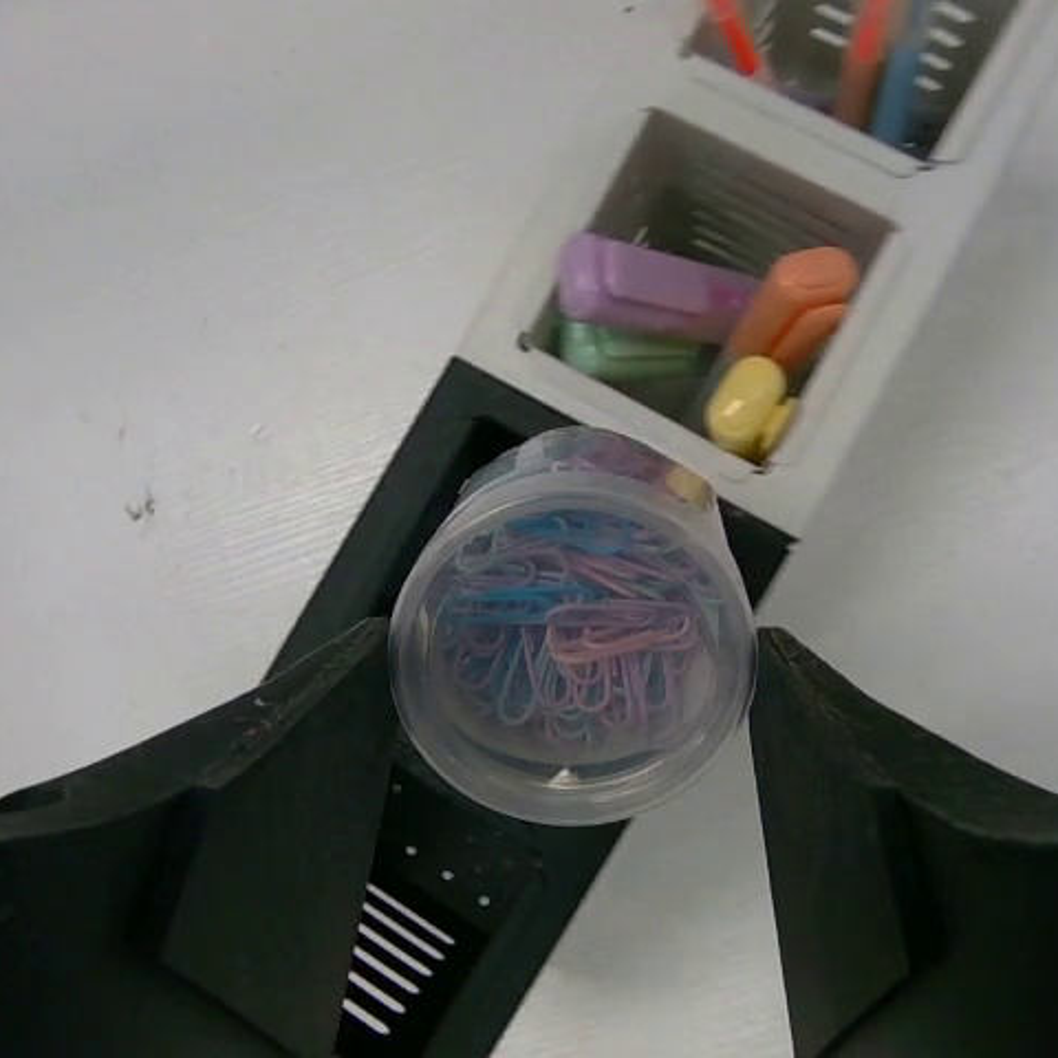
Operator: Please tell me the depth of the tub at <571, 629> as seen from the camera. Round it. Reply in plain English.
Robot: From the lens, the tub at <571, 629> is about 6 inches away.
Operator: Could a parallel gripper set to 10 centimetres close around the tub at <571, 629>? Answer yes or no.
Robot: Yes.
